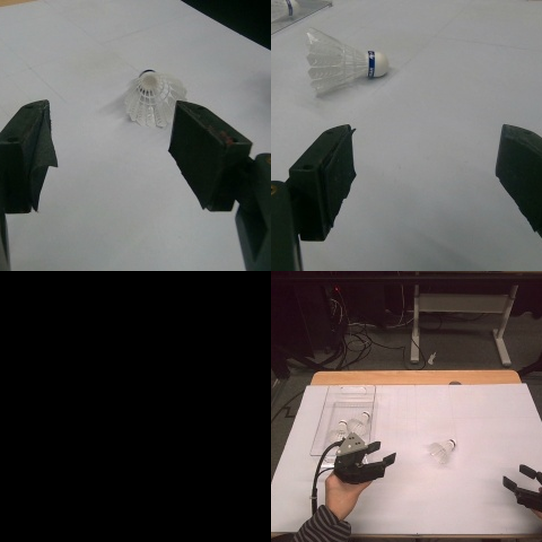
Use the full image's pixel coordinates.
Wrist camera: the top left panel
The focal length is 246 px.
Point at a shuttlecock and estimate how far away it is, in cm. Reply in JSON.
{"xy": [154, 97], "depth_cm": 29.5}
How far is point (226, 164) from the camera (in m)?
0.078
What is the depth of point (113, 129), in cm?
25.9
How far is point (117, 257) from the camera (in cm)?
17.8
